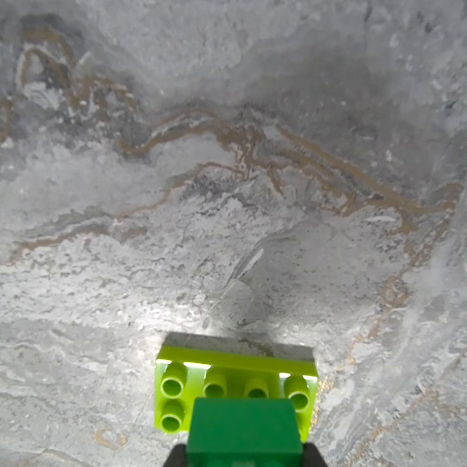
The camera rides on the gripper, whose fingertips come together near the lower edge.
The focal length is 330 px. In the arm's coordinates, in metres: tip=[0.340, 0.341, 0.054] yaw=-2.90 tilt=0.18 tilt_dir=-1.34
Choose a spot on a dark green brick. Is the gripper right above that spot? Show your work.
Dark green brick: at (245, 426)
Where the gripper would land: (249, 464)
Offset right in the image ≈ -0.001 m
Offset up in the image ≈ 0.013 m
Image right, in the arm's axes = (cos(yaw), sin(yaw)) = (cos(-2.90), sin(-2.90)) = (-0.971, -0.239)
Image up, in the arm's axes = (-sin(yaw), cos(yaw)) = (0.239, -0.971)
Move = offset right × image right + offset up × image up = -0.001 × (-0.971, -0.239) + 0.013 × (0.239, -0.971) = (0.004, -0.012) m
Target = tip + move = (0.340, 0.341) + (0.004, -0.012) = (0.344, 0.329) m
Distance to move = √(0.004² + (-0.012)²) = 0.013 m
Lined up (within 0.02 m)? 0.013 < 0.02, so yes
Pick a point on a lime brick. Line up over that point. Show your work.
Lime brick: at (229, 368)
Where the gripper would land: (249, 464)
Offset right in the image ≈ -0.008 m
Offset up in the image ≈ 0.009 m
Image right, in the arm's axes = (cos(yaw), sin(yaw)) = (cos(-2.90), sin(-2.90)) = (-0.971, -0.239)
Image up, in the arm's axes = (-sin(yaw), cos(yaw)) = (0.239, -0.971)
Move = offset right × image right + offset up × image up = -0.008 × (-0.971, -0.239) + 0.009 × (0.239, -0.971) = (0.010, -0.007) m
Target = tip + move = (0.340, 0.341) + (0.010, -0.007) = (0.350, 0.334) m
Distance to move = √(0.010² + (-0.007)²) = 0.012 m
Already lined up (within 0.02 m)? 0.012 < 0.02, so yes
